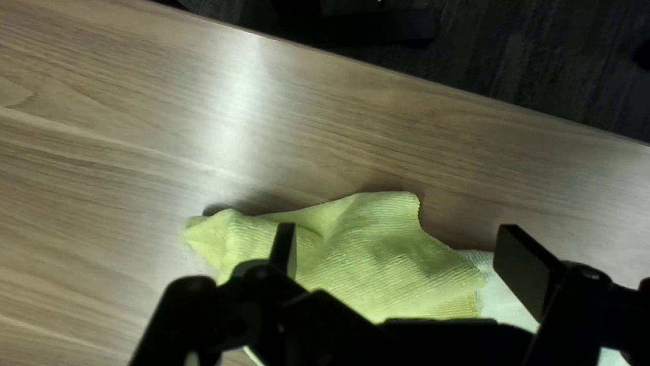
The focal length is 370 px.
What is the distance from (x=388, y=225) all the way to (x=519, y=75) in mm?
877

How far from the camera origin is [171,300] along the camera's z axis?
101mm

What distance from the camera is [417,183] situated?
0.285 meters

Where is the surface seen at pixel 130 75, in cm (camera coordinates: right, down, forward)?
(-15.0, -8.4, 28.4)

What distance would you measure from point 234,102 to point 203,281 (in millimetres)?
199

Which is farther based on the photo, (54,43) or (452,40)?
(452,40)

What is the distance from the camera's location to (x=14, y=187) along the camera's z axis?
0.986ft

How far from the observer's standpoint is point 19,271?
0.312 m

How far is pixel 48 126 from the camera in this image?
292mm

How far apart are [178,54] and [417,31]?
0.774m

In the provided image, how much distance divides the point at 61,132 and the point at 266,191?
0.167 m

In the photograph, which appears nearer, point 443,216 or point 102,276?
point 443,216

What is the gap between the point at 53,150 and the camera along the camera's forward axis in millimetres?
295

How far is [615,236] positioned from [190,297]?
31.5cm

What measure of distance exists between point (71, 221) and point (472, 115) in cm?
32.7

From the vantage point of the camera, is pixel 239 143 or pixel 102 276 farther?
pixel 102 276

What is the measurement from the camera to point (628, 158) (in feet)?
0.906

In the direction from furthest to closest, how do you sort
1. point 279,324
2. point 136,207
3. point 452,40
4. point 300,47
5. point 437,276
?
point 452,40
point 136,207
point 300,47
point 437,276
point 279,324

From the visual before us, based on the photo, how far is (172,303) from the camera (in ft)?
0.327

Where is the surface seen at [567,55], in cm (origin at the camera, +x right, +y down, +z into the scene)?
(60.3, -32.4, 93.3)

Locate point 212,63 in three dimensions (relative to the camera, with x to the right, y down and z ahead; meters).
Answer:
(-0.086, -0.092, 0.281)

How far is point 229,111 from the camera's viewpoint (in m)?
0.285

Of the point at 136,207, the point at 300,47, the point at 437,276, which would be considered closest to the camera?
the point at 437,276
